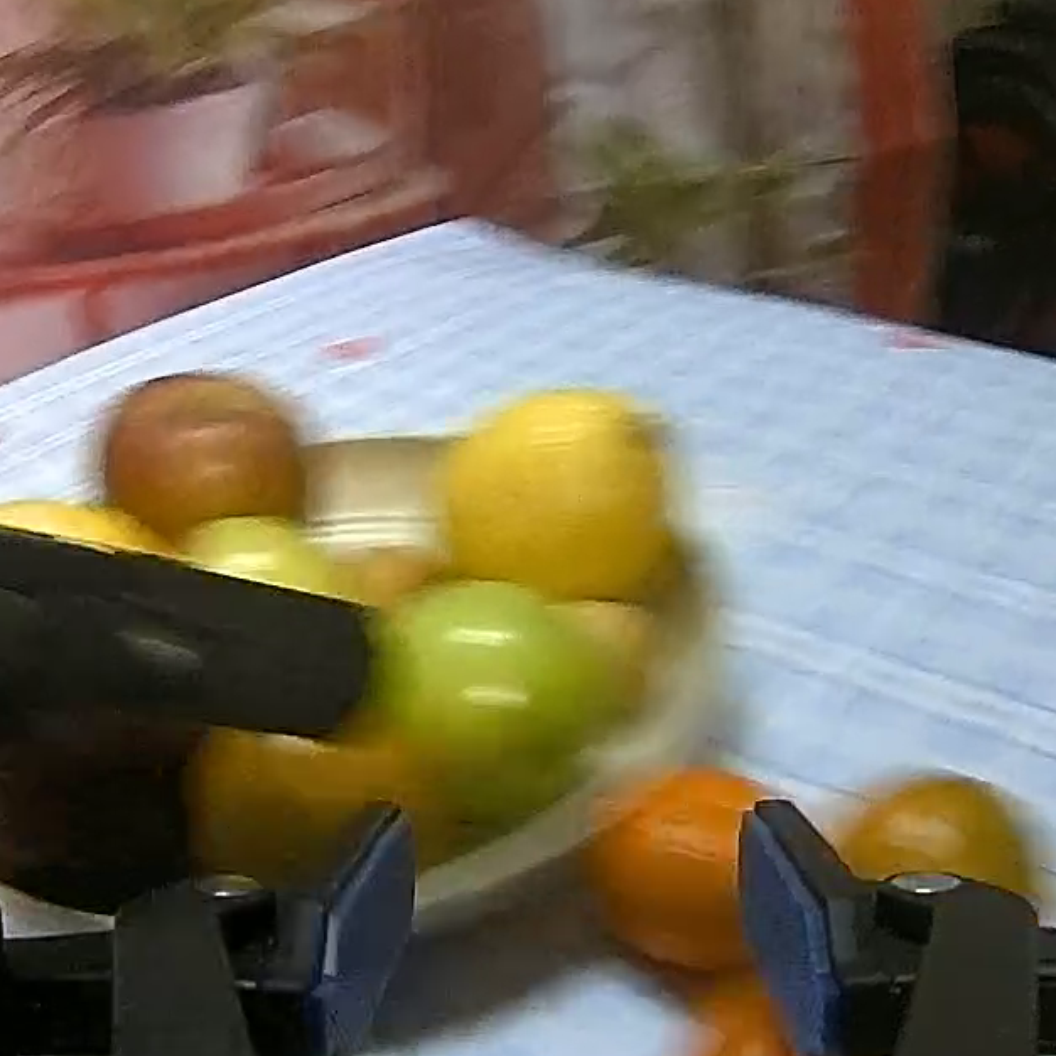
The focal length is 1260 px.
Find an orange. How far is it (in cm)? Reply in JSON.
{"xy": [667, 866], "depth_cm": 19.9}
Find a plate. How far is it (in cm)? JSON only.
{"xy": [667, 722], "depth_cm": 23.5}
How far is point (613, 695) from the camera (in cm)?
24.9
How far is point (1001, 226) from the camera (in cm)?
121.8
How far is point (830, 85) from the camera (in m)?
1.090
